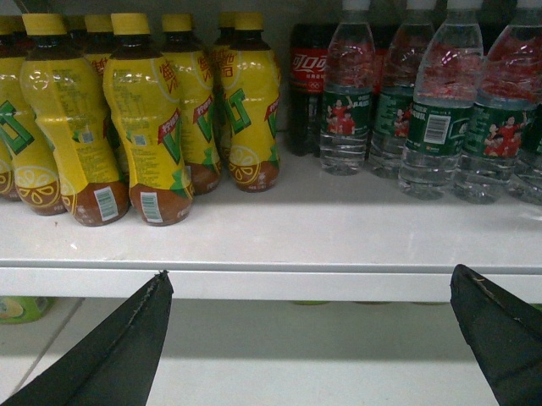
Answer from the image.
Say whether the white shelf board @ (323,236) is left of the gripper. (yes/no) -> No
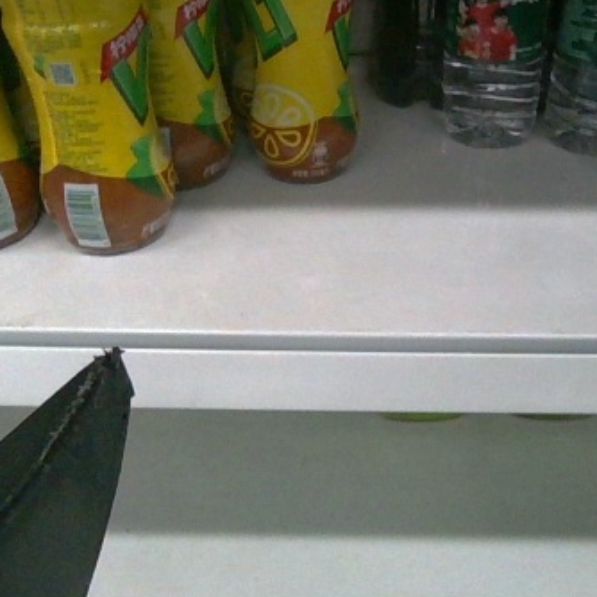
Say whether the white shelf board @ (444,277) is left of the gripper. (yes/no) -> No
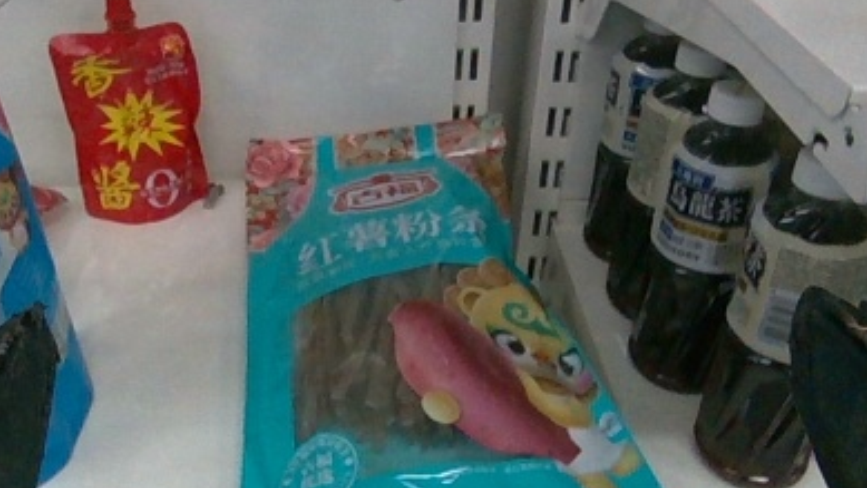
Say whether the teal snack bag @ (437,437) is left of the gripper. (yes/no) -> No
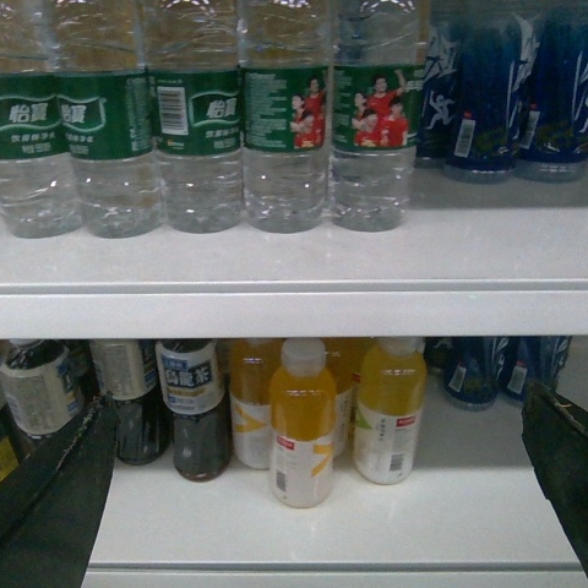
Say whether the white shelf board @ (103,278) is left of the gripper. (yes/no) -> Yes
